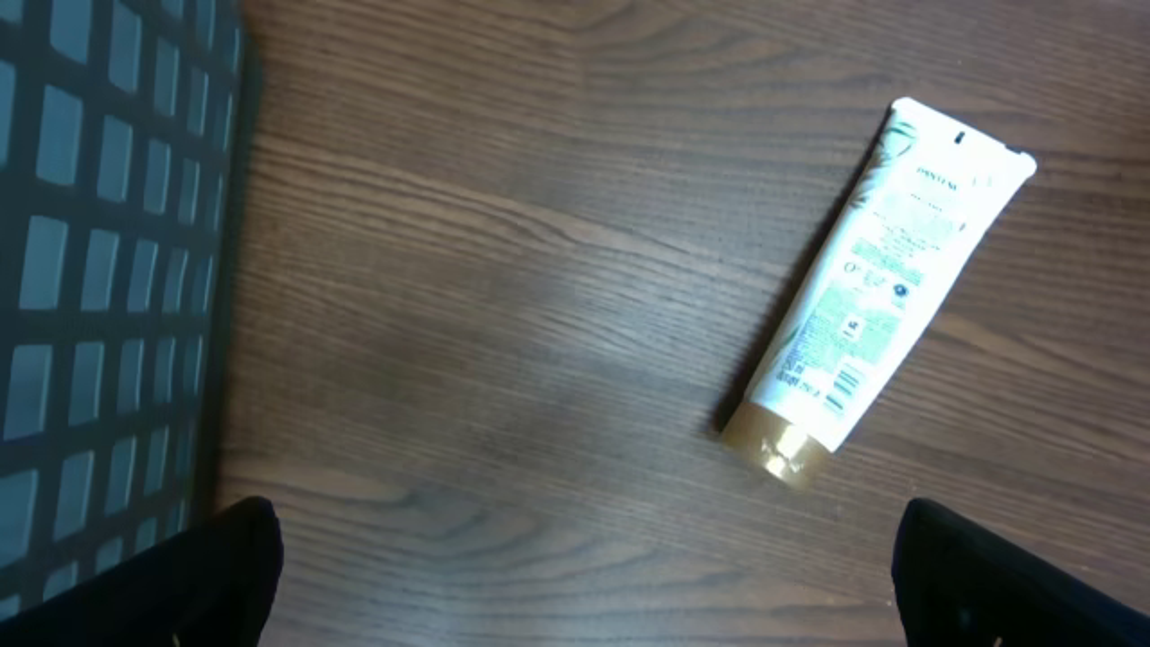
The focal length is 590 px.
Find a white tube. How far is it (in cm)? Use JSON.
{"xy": [944, 177], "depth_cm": 28.7}
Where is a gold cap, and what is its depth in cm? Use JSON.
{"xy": [773, 443], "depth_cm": 26.9}
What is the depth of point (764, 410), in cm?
27.4
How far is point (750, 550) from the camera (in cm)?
31.5
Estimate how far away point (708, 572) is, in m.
0.314
